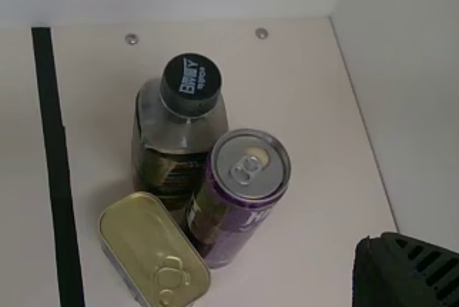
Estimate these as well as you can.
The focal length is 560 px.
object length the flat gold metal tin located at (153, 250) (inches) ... 4.0
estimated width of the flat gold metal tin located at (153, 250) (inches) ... 2.3
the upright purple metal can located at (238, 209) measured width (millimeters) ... 46
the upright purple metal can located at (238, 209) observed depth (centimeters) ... 36.9
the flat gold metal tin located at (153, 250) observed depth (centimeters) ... 44.3
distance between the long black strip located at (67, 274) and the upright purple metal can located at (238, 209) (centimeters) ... 18.0
